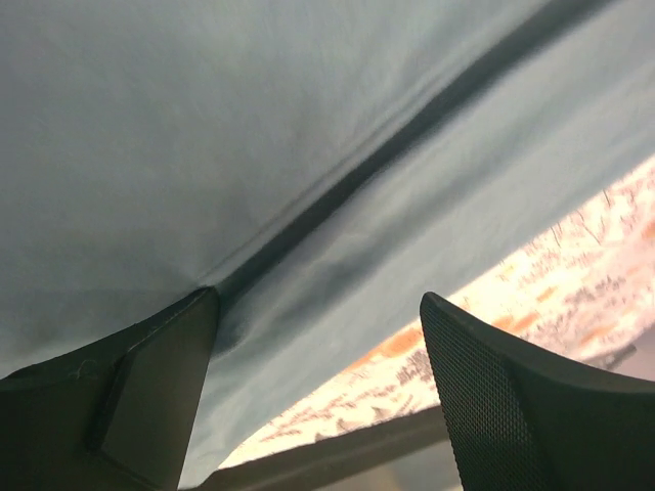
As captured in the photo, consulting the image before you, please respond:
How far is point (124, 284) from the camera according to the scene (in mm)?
132

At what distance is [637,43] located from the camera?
15.8 centimetres

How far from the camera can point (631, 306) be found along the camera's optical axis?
484mm

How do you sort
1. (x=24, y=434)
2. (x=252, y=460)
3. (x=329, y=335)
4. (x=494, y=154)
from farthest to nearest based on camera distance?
(x=252, y=460)
(x=329, y=335)
(x=494, y=154)
(x=24, y=434)

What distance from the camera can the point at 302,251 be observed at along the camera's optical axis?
5.89 inches

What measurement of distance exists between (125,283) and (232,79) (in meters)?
0.075

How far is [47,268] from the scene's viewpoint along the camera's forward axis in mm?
116

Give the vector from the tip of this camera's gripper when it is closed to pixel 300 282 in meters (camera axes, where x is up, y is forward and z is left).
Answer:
(0.005, 0.008, 0.006)

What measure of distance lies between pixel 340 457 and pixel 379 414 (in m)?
0.072

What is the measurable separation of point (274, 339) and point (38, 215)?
0.099 metres

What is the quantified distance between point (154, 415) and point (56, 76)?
0.080 meters

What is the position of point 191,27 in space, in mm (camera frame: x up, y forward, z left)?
(51, 91, 29)

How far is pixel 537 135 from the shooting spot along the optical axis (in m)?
0.168

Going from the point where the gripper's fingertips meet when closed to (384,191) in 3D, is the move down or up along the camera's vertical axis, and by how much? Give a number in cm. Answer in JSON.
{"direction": "up", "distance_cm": 3.9}

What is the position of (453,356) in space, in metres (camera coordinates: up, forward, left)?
(-0.029, 0.109, -0.037)

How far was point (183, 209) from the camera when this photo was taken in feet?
0.400

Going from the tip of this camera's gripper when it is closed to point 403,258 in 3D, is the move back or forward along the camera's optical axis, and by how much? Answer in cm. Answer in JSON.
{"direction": "forward", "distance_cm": 3.1}

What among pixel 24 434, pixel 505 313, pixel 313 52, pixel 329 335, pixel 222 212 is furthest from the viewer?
pixel 505 313

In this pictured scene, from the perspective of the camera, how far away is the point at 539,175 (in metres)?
0.189

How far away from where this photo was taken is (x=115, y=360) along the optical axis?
0.081 m

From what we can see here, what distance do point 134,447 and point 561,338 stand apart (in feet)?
1.540

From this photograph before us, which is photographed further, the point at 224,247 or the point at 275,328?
the point at 275,328

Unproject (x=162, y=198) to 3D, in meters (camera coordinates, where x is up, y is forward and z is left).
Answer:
(0.015, 0.117, 0.046)

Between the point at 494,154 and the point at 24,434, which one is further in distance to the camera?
the point at 494,154

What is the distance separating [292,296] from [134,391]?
0.082 metres

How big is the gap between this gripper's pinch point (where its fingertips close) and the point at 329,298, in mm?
22

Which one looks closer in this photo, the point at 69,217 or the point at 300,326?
the point at 69,217
